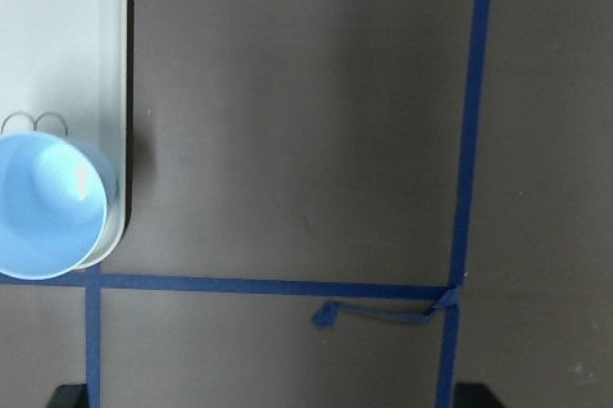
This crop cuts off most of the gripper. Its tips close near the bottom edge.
Along the approach direction, how far must the gripper still advance to reach the light blue cup?
=> approx. 0.214 m
How far left or right should I steer the arm to line up with the light blue cup?
=> left 0.134 m
How big a vertical shift, in the gripper's own frame, aims the gripper at the light blue cup?
=> up 0.028 m
